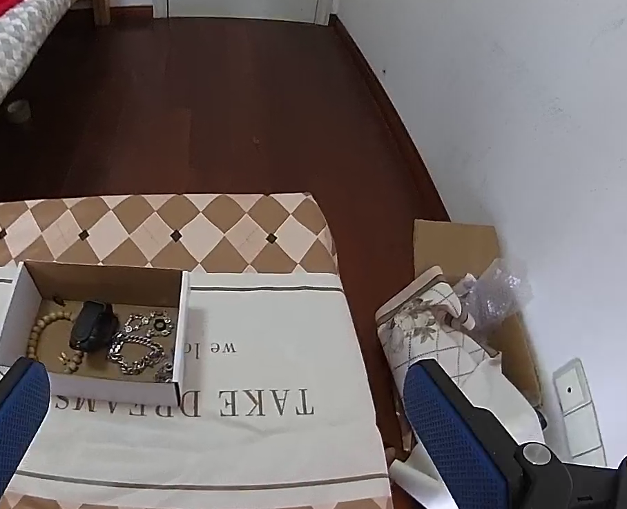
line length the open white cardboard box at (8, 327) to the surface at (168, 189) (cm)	87.8
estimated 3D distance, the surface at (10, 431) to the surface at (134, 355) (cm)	35.8
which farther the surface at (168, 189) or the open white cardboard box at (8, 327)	surface at (168, 189)
